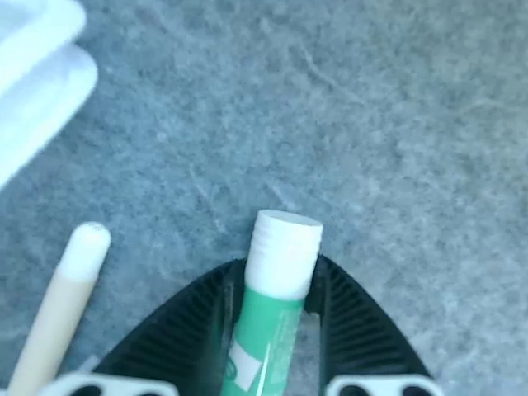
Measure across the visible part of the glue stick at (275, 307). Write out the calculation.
Actual span ≈ 1.7 cm
Opposite edges: (243, 301), (300, 313)
Span in pixels = √((300 - 243)² + (313 - 301)²) = 58 px
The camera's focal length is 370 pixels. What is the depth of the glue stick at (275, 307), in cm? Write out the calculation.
Depth = focal length × actual span / span in pixels = 370 × 1.7 / 58 = 10.8 cm
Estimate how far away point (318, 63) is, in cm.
11.6
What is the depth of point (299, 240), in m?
0.105
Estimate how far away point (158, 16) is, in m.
0.114
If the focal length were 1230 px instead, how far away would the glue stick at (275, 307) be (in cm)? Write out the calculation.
Depth = focal length × actual span / span in pixels = 1230 × 1.7 / 58 = 36.1 cm
